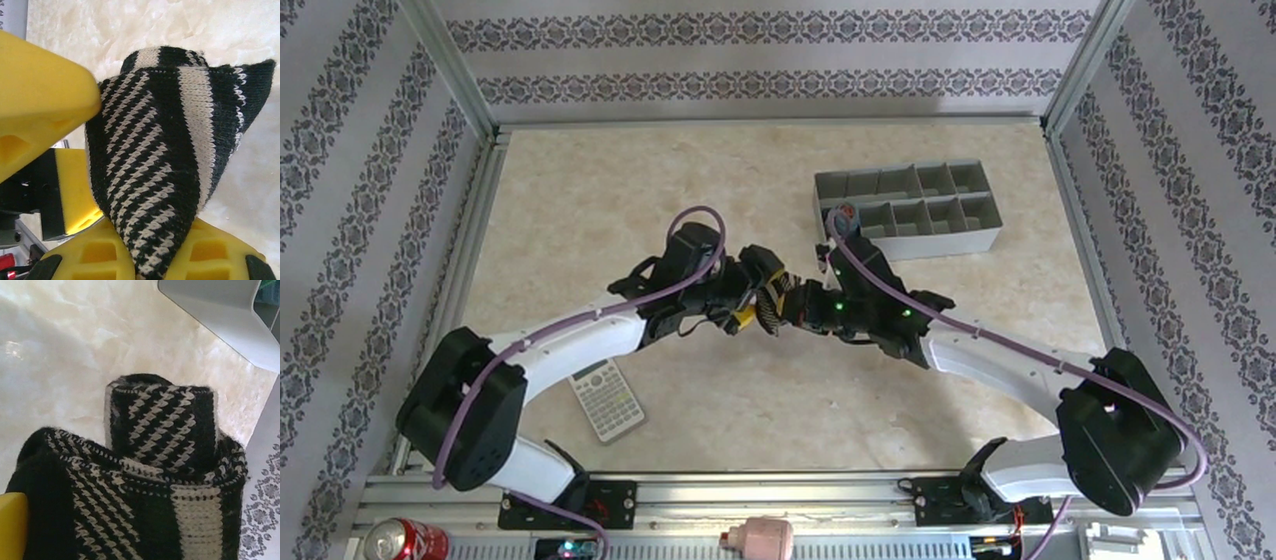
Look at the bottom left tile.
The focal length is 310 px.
(1) please estimate depth for the black-and-white sock seen at 144,467
No need to be exact.
Solution: ~8 cm
(2) If I want the fingers aimed exactly at the black-and-white sock seen at 144,467, how do I shift them without going forward? No need to be exact.
Solution: left 0 cm, then up 2 cm
